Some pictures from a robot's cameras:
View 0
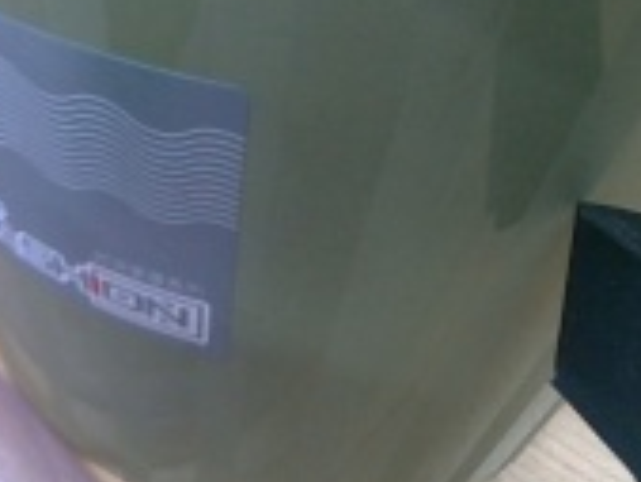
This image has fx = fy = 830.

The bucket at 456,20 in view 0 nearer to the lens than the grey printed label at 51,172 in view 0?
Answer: Yes.
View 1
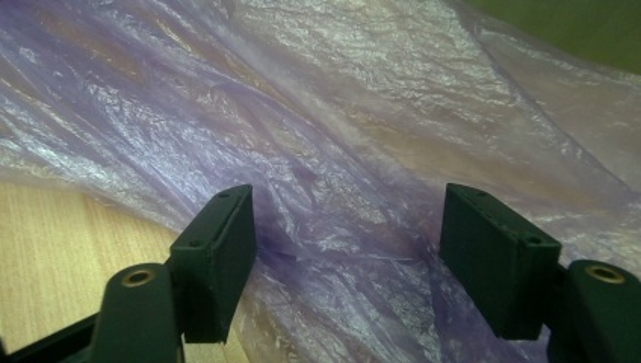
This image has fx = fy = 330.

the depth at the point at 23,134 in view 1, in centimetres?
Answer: 11 centimetres.
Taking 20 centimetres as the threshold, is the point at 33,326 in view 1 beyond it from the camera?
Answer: No.
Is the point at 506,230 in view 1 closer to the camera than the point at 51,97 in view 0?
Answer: Yes.
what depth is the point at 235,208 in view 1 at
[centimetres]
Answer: 8 centimetres.
